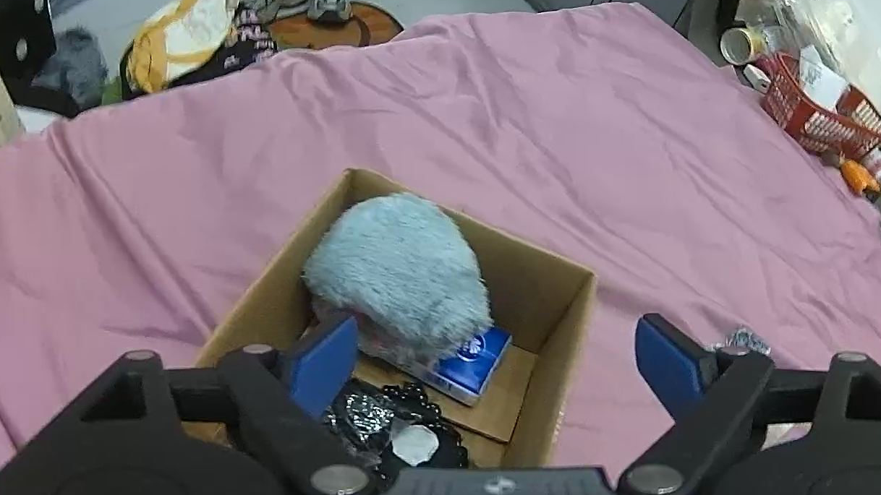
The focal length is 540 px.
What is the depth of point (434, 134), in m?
0.433
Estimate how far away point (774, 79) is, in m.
0.663
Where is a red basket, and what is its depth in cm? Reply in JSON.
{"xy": [855, 131], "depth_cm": 61.7}
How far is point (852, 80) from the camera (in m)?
0.739
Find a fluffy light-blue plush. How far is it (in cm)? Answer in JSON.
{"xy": [396, 261], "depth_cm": 24.9}
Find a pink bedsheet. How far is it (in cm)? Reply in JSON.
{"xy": [581, 131], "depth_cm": 49.1}
